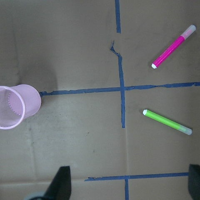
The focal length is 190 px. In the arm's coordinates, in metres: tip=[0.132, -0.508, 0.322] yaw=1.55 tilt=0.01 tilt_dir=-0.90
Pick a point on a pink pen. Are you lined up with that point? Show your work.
Pink pen: pixel (174, 46)
Where the gripper would land: (120, 109)
Offset right in the image ≈ 0.128 m
Offset up in the image ≈ 0.152 m
Image right, in the arm's axes = (cos(yaw), sin(yaw)) = (cos(1.55), sin(1.55)) = (0.021, 1.000)
Image up, in the arm's axes = (-sin(yaw), cos(yaw)) = (-1.000, 0.021)
Move = offset right · image right + offset up · image up = 0.128 · (0.021, 1.000) + 0.152 · (-1.000, 0.021) = (-0.149, 0.131) m
Goal = tip + move = (0.132, -0.508) + (-0.149, 0.131) = (-0.017, -0.377) m
Length of the move = √((-0.149)² + 0.131²) = 0.198 m
Lined up (within 0.02 m)? 0.198 ≥ 0.02, so no
